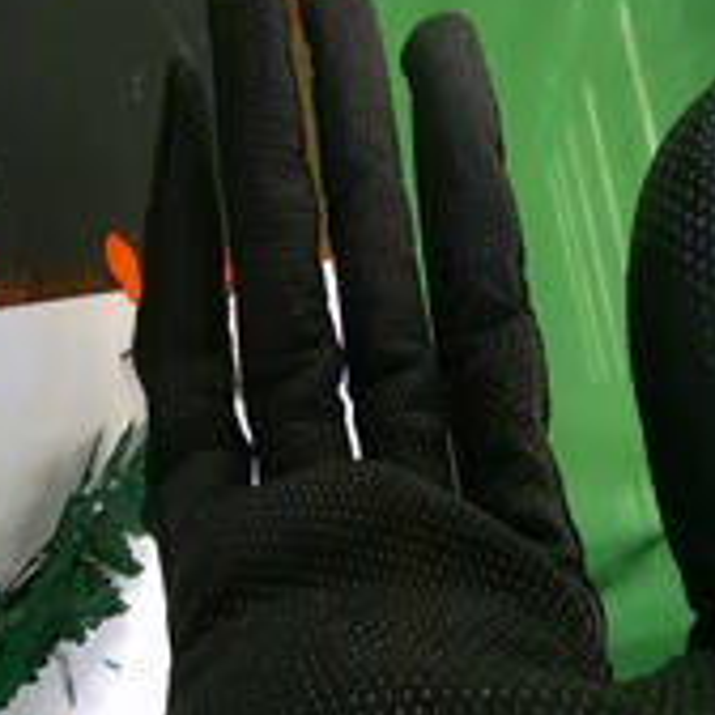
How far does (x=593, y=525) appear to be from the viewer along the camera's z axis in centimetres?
125.3

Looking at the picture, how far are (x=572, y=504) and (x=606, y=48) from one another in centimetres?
66.3

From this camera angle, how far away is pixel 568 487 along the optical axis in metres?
1.277

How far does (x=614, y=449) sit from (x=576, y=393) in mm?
118

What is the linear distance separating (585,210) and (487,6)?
0.396 m

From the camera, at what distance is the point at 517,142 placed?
1260mm

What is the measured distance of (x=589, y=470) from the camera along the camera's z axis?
4.114 feet

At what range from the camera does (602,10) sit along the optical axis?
118.8 cm

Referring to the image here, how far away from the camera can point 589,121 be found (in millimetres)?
1214

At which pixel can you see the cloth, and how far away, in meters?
[597, 380], 1.243 meters

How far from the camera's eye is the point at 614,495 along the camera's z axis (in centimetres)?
123.6

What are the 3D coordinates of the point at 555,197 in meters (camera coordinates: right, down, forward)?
(0.517, -0.235, 1.246)

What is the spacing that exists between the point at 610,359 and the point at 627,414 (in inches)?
3.44

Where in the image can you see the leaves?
(6, 636)

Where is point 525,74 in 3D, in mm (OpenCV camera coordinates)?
(441, -419, 1242)

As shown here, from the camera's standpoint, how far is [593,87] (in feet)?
3.957
